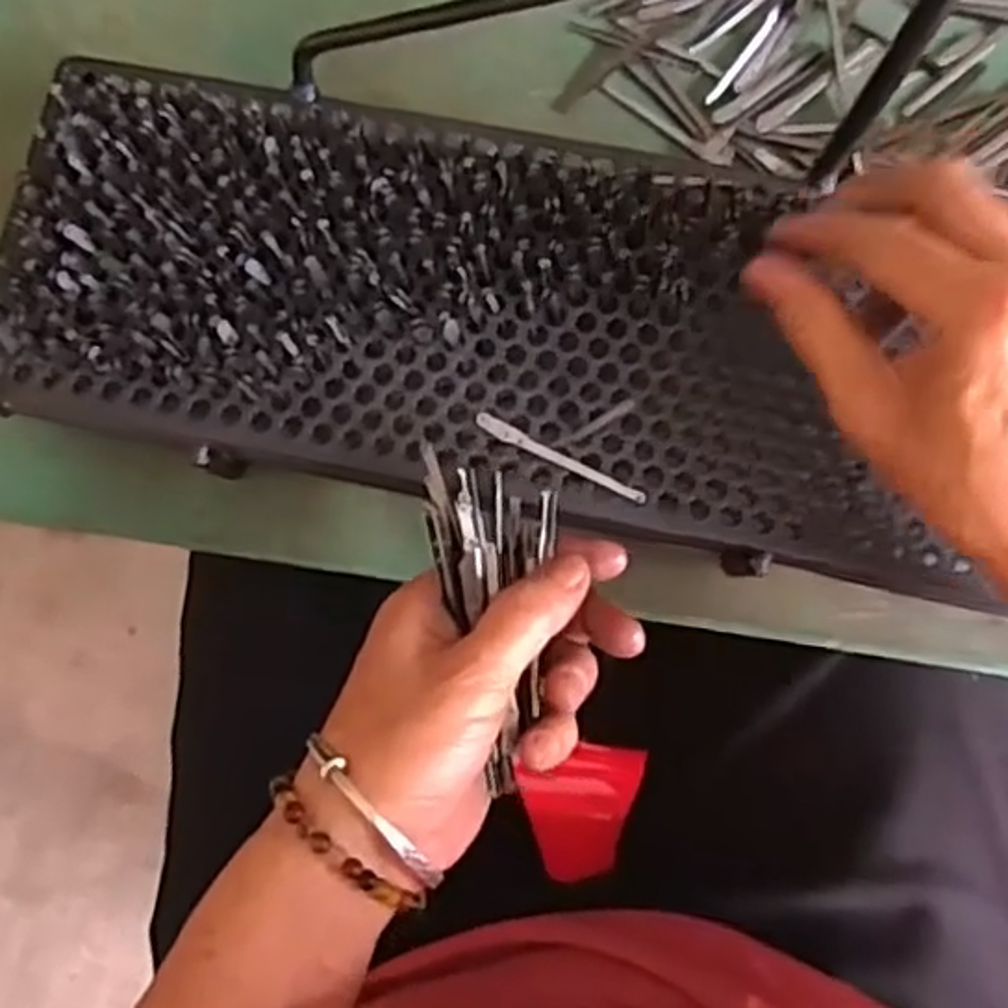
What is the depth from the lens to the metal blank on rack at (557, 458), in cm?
38.3
